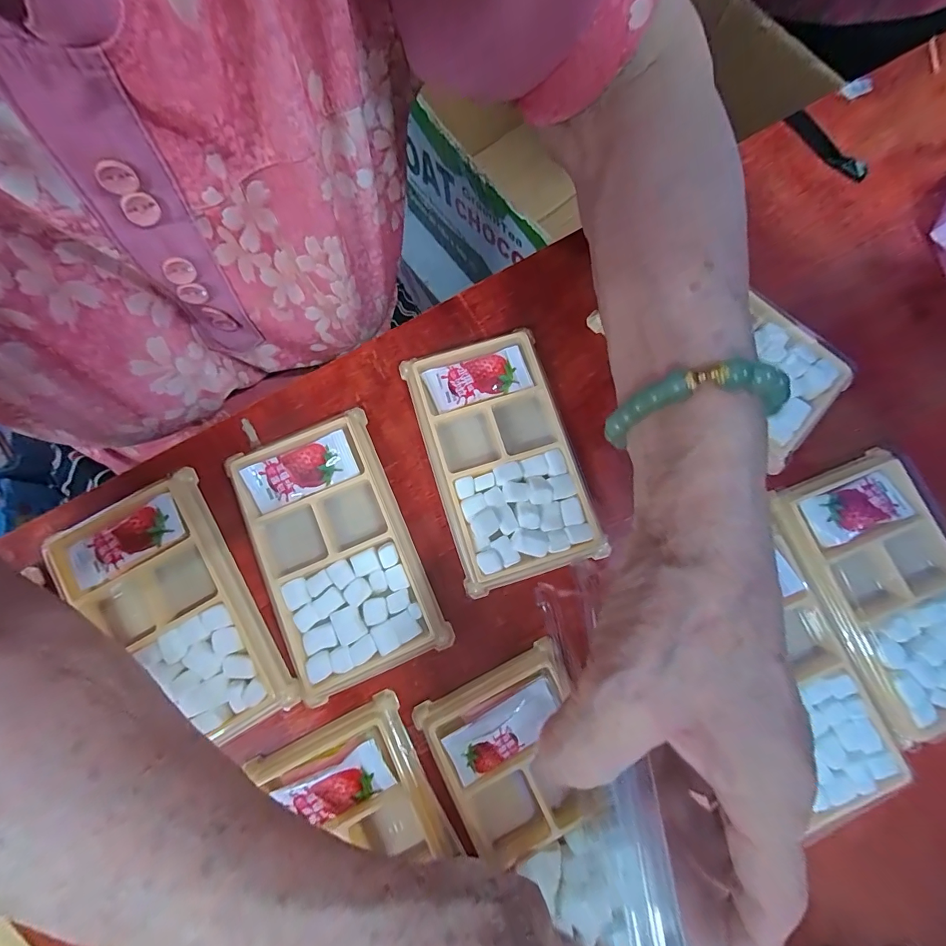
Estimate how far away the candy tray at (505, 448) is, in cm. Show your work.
Edge pixels: (467, 344), (542, 574)
Actual span ≈ 13.4 cm
Span in the image = √((542 − 467)² + (574 − 344)²) = 242 px
Focal length ≈ 420 px
Depth = focal length × actual span ÷ span in the image = 420 × 13.4 ÷ 242 = 23.3 cm
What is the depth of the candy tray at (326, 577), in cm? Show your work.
Edge pixels: (286, 437), (381, 674)
Actual span ≈ 13.4 cm
Span in the image = √((381 − 286)² + (674 − 437)²) = 255 px
Depth = focal length × actual span ÷ span in the image = 420 × 13.4 ÷ 255 = 22.1 cm
